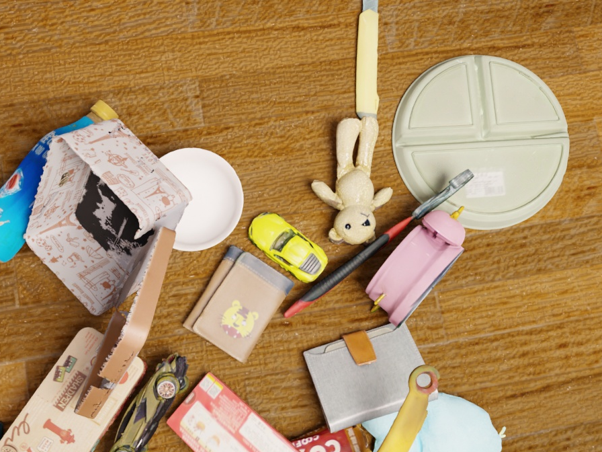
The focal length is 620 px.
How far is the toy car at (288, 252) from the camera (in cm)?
74.2
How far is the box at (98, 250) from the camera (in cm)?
62.8
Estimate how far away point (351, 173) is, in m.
0.706
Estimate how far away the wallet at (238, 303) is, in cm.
73.1
